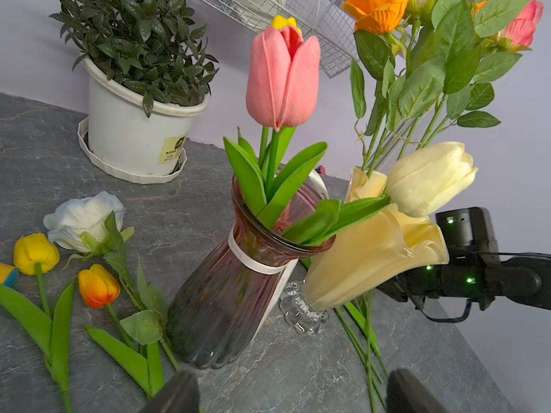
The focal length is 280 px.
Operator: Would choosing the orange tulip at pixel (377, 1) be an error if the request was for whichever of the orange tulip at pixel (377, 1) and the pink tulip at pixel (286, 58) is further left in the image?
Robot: yes
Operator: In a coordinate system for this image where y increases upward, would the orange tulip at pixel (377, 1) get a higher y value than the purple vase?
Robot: yes
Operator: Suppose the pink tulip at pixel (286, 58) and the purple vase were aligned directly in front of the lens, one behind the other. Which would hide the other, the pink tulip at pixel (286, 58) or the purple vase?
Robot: the pink tulip
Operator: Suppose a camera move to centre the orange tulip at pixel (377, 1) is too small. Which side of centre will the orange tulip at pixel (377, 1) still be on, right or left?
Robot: right
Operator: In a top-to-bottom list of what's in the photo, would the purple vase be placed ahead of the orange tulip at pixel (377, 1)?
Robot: no
